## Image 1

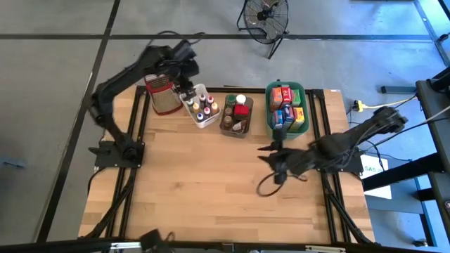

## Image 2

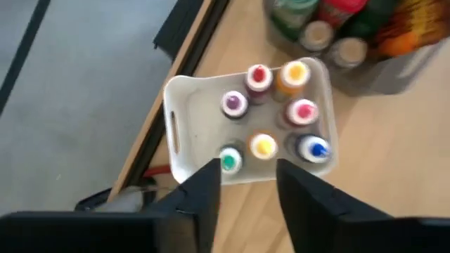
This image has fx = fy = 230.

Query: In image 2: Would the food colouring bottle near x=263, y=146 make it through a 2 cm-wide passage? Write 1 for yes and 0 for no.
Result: 0
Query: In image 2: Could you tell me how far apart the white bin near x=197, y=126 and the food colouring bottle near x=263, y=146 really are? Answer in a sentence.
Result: Going straight from the white bin near x=197, y=126 to the food colouring bottle near x=263, y=146 covers 14.0 cm.
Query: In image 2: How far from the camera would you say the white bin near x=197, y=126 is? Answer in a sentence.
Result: The distance from the camera to the white bin near x=197, y=126 comes out to 34.8 cm.
